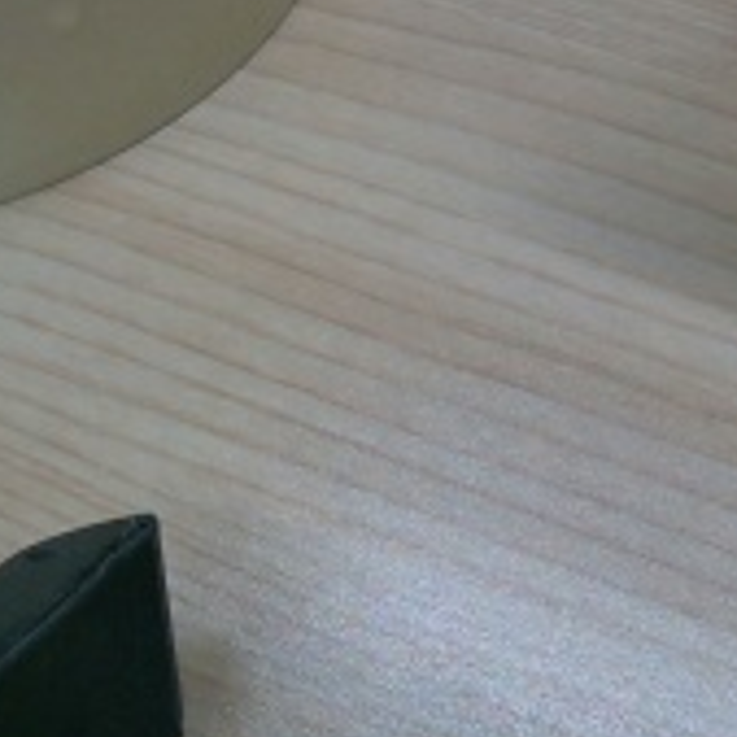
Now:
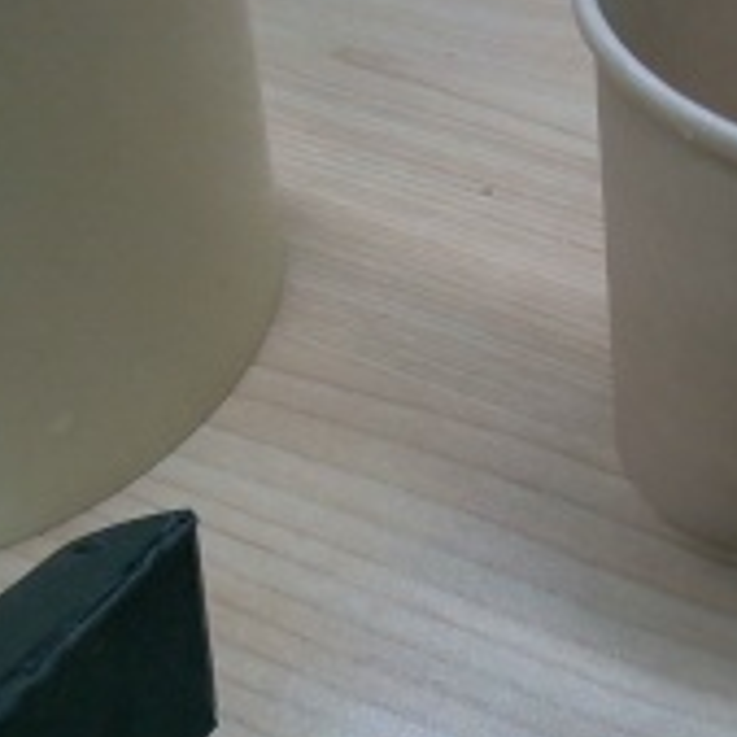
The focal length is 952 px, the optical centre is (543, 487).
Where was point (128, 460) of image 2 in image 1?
[151, 95]
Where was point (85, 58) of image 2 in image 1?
out of view
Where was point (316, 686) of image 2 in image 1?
[398, 352]
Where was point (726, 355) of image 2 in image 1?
out of view
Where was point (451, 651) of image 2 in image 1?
[563, 314]
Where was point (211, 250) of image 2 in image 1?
out of view
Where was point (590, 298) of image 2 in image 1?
out of view
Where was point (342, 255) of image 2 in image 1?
out of view
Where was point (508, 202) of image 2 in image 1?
out of view
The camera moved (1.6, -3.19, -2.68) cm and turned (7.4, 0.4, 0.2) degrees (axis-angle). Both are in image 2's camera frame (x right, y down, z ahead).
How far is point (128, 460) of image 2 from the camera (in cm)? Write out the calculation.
Same point in image 1: (151, 95)
Lens distortion: small
With the camera's turn undone = (151, 95) rotated by (-7.4, -0.4, -0.2) degrees = (159, 233)
Parallax in y = 233 - 460 = -227 px
Pixels from centre = 233 - 487 = -254 px
Depth = (focal length * move down - pixels from centre * move ahead) / parallax = (952 * (-3.19) - (-254) * (-2.68)) / (-227) = (-3036.88 - 680.72) / (-227) = -3717.6 / (-227) = 16.4 cm
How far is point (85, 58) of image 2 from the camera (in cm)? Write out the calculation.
Same point in image 1: out of view, so can't triangulate
Estimated depth ~ 12.0 cm
